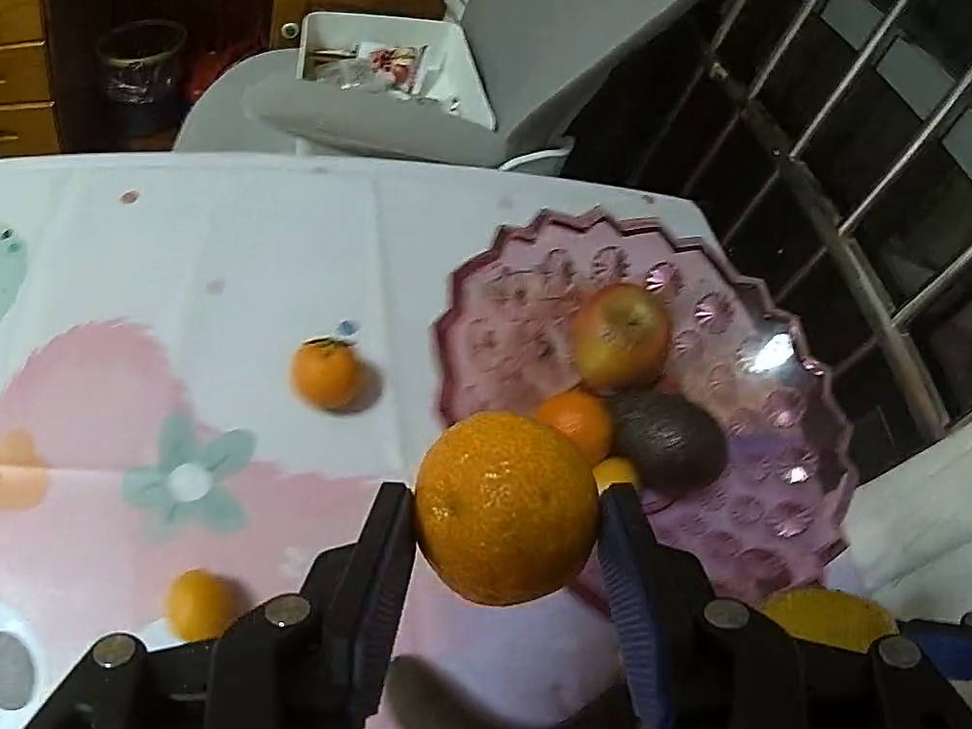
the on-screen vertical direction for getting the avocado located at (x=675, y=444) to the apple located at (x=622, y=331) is up
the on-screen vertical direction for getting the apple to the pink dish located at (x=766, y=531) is down
